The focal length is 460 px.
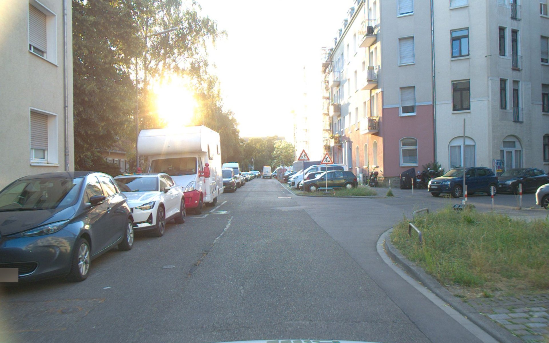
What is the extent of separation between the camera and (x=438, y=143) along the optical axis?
32.4 metres

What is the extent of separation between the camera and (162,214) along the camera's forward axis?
37.0 feet

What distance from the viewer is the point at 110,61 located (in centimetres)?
2162

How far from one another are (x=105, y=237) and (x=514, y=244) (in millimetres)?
6994

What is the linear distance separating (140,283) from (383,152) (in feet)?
97.7

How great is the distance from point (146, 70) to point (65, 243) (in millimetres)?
25946

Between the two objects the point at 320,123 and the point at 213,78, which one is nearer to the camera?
the point at 213,78

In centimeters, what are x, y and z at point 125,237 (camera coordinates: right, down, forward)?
(-296, 127, 891)

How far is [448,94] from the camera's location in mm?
32449

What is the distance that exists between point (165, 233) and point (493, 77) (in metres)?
27.4

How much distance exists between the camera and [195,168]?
58.9ft

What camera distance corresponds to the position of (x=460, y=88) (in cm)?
3577

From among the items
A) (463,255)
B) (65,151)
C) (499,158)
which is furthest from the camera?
(499,158)

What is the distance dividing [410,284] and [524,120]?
31.2 m

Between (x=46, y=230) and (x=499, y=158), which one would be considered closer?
(x=46, y=230)

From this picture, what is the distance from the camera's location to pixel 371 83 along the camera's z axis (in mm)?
35618

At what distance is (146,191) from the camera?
11678 millimetres

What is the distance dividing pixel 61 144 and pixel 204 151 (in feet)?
15.5

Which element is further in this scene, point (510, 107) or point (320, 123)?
point (320, 123)

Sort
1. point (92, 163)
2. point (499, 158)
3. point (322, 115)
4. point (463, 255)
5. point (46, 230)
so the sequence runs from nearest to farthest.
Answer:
point (46, 230), point (463, 255), point (499, 158), point (92, 163), point (322, 115)

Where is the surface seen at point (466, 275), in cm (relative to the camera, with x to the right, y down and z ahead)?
(250, 135, 616)

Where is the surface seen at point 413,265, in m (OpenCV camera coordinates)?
(2.09, 1.43, 7.14)

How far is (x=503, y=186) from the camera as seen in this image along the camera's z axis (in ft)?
87.0
